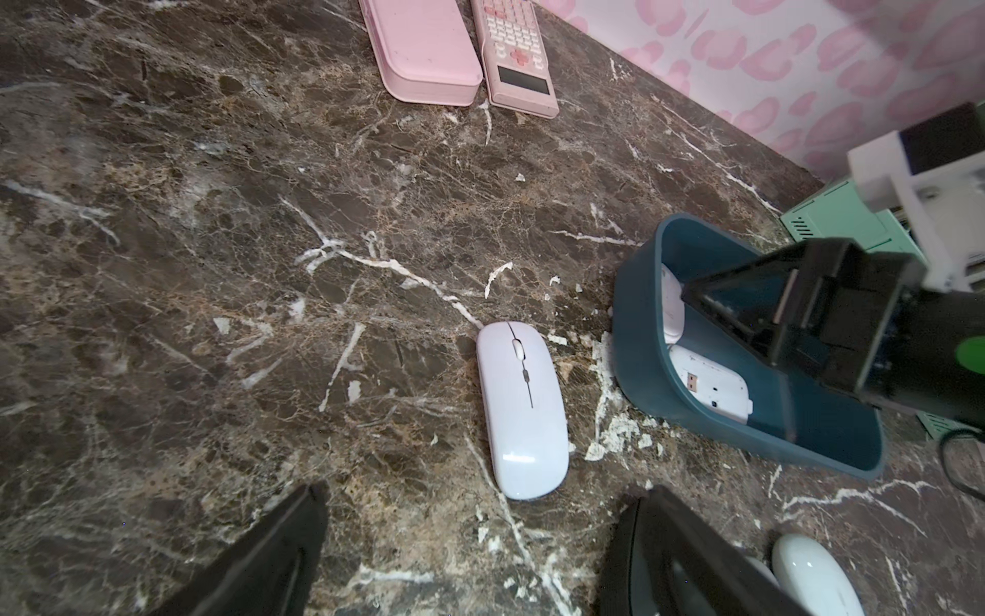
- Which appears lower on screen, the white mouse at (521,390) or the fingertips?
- the fingertips
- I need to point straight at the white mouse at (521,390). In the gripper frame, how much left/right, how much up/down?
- right 26 millimeters, down 61 millimeters
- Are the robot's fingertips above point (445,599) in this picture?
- yes
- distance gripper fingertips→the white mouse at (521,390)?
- roughly 135 millimeters
